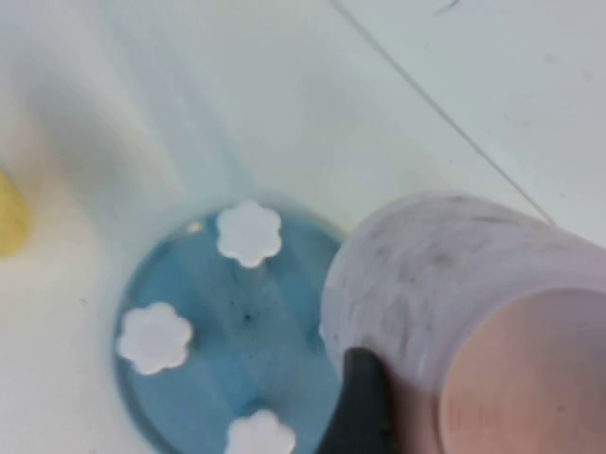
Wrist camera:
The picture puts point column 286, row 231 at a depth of 40.9 centimeters.
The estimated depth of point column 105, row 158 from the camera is 40.8 centimeters.
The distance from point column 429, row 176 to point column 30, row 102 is 28.9 centimeters.
